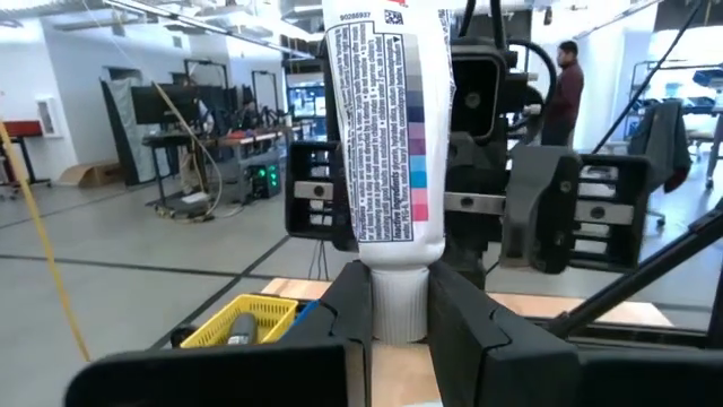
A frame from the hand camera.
For the white travel-size tube at (390, 124) versus the spot at (294, 96), closer to the camera is the white travel-size tube at (390, 124).
The distance between the lens and the spot at (42, 372) is 1.76 metres.
From the viewpoint of this photo, the spot at (678, 63) is 4.29 metres away.
Of the spot at (268, 261) and the spot at (68, 162), the camera is farther from the spot at (68, 162).
Relative to the camera, the spot at (261, 202) sits at a depth of 4.55 metres.
From the lens, the spot at (76, 37) is about 5.09 metres away.
